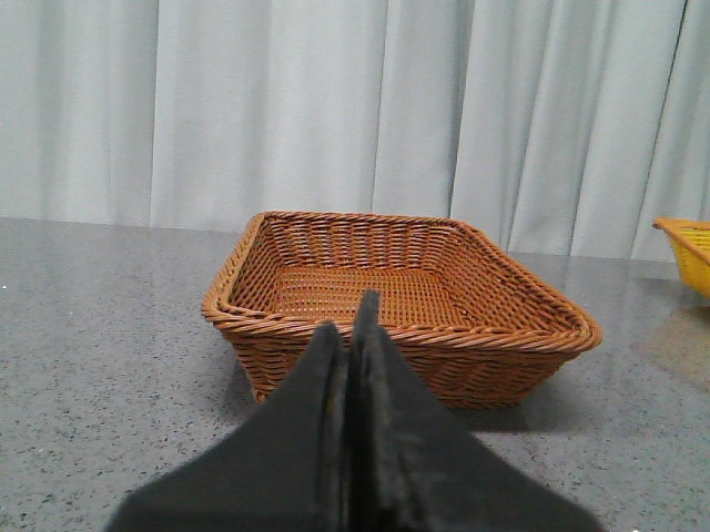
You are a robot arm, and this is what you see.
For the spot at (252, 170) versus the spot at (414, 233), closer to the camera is the spot at (414, 233).
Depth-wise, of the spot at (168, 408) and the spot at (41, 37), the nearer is the spot at (168, 408).
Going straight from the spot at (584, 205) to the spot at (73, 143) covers 735 millimetres.
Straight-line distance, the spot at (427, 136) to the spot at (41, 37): 531 millimetres.
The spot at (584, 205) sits 812 millimetres from the camera.
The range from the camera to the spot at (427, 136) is 770 millimetres.
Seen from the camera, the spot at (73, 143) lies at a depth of 759 millimetres.
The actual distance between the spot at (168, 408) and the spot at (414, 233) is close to 359 millimetres.
